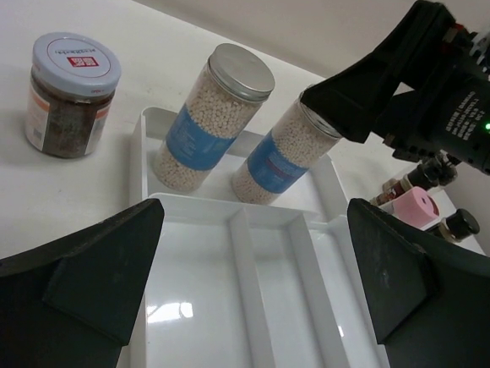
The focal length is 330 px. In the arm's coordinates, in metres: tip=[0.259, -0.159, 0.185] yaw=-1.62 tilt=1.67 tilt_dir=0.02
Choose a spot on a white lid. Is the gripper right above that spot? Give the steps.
White lid: pixel (76, 65)
Going straight down, the gripper lands at: (138, 327)
Offset right in the picture ≈ -0.118 m
Offset up in the picture ≈ 0.137 m
Picture right, in the arm's axes = (cos(yaw), sin(yaw)) = (cos(-1.62), sin(-1.62)) = (-0.049, -0.999)
Picture up, in the arm's axes = (-sin(yaw), cos(yaw)) = (0.999, -0.049)
Move = offset right * picture right + offset up * picture up = -0.118 * (-0.049, -0.999) + 0.137 * (0.999, -0.049) = (0.143, 0.111) m
New position = tip + move = (0.259, -0.159) + (0.143, 0.111) = (0.402, -0.048) m
Length of the move = sqrt(0.143^2 + 0.111^2) = 0.181 m
Lined up (within 0.02 m)? 0.181 >= 0.02, so no
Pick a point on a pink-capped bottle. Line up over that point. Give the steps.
Pink-capped bottle: pixel (414, 206)
Going straight down, the gripper lands at: (138, 327)
Offset right in the picture ≈ 0.262 m
Offset up in the picture ≈ 0.162 m
Picture right, in the arm's axes = (cos(yaw), sin(yaw)) = (cos(-1.62), sin(-1.62)) = (-0.049, -0.999)
Picture up, in the arm's axes = (-sin(yaw), cos(yaw)) = (0.999, -0.049)
Move = offset right * picture right + offset up * picture up = 0.262 * (-0.049, -0.999) + 0.162 * (0.999, -0.049) = (0.149, -0.270) m
New position = tip + move = (0.259, -0.159) + (0.149, -0.270) = (0.408, -0.429) m
Length of the move = sqrt(0.149^2 + (-0.270)^2) = 0.308 m
Lined up to begin with (within 0.02 m)? 0.308 >= 0.02, so no
